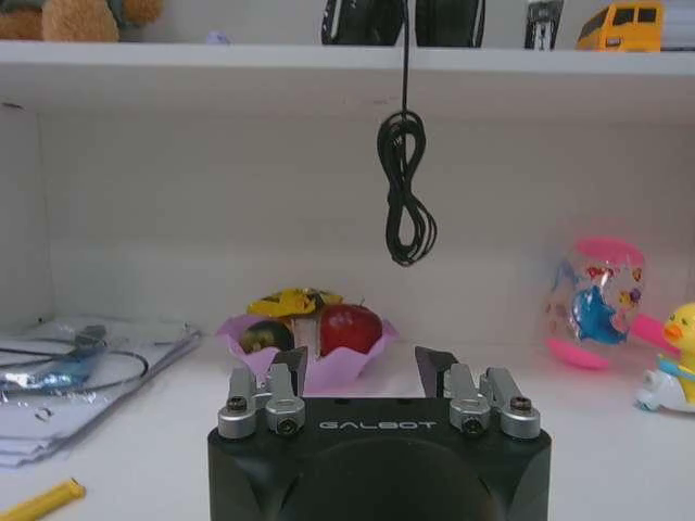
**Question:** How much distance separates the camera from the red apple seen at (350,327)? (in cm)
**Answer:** 50.6 centimetres.

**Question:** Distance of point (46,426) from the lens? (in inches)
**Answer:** 14.6 inches.

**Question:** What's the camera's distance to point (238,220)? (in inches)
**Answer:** 24.8 inches.

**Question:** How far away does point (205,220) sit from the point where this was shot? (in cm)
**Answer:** 63.0 centimetres.

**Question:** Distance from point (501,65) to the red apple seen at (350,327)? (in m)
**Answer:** 0.311 metres.

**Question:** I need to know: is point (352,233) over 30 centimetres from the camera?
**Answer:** Yes.

